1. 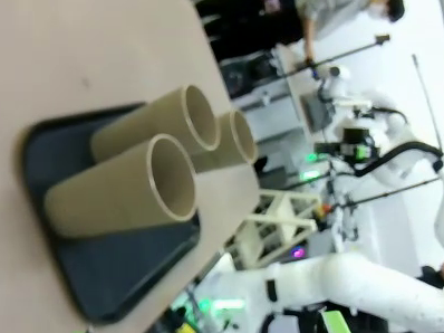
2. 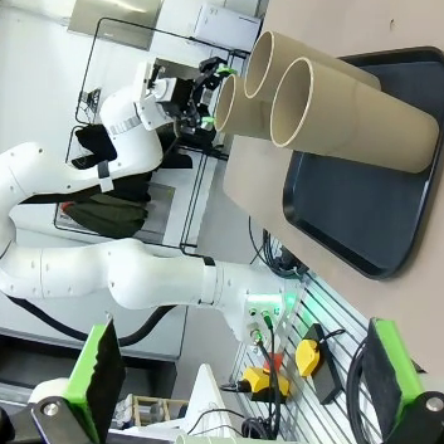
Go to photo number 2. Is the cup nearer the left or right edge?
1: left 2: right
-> 2: right
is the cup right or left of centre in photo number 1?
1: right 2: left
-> 2: left
